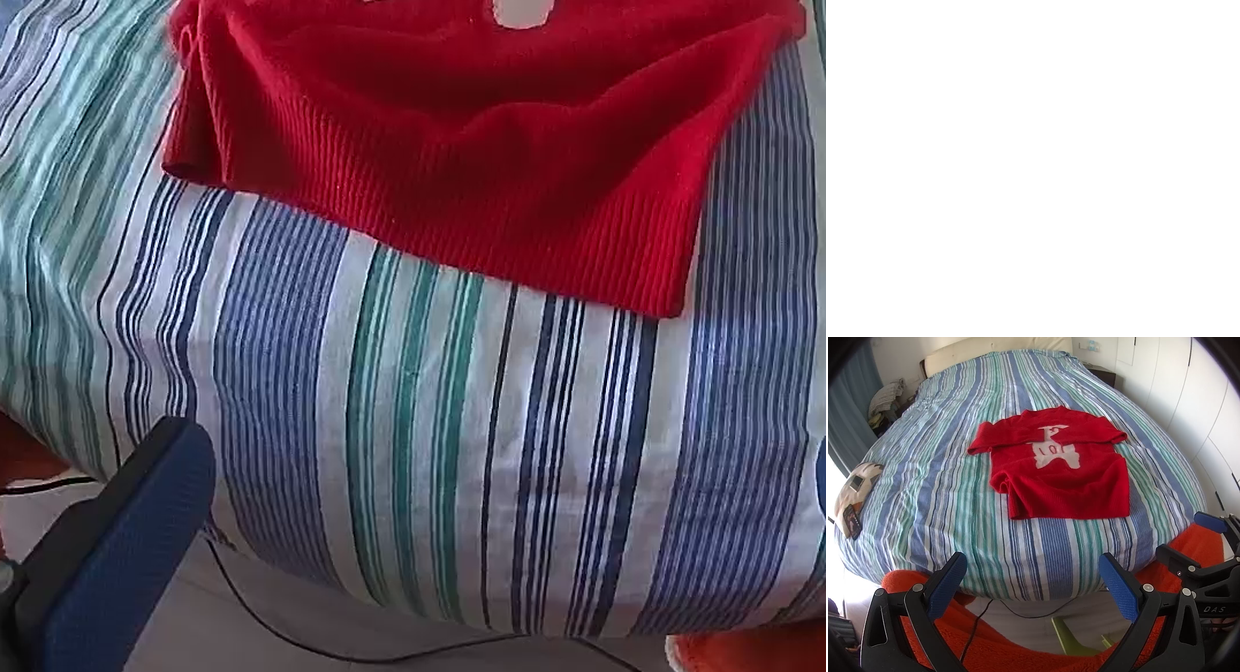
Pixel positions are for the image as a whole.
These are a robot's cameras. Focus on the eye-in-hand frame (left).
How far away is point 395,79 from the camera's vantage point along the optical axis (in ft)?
1.004

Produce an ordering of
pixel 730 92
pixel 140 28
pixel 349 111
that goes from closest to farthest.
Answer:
pixel 730 92
pixel 349 111
pixel 140 28

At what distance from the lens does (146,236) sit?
0.344m

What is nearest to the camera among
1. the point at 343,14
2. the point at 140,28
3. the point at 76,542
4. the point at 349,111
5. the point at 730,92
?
the point at 76,542

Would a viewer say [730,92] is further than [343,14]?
No

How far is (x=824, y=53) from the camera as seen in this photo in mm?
300

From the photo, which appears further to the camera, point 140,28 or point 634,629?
point 140,28

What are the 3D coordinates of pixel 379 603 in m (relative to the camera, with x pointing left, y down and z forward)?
(0.022, 0.153, 0.385)

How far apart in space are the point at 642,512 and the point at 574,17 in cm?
23.9

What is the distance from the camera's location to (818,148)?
28.2cm

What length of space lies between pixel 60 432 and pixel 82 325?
7.1cm

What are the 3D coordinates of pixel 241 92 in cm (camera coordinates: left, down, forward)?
(8.3, -11.1, 31.3)

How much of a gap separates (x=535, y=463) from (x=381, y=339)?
0.082m

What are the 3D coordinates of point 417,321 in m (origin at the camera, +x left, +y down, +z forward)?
(-0.002, -0.006, 0.297)

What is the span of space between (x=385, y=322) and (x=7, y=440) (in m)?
0.293

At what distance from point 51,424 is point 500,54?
0.322m

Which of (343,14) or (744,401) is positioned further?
(343,14)

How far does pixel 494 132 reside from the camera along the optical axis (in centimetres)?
28.6

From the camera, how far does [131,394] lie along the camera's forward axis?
1.141ft

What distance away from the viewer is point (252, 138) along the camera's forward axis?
0.318 metres

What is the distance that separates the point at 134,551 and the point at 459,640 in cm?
65.8

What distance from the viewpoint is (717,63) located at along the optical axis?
275 mm

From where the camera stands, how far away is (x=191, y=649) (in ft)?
2.426
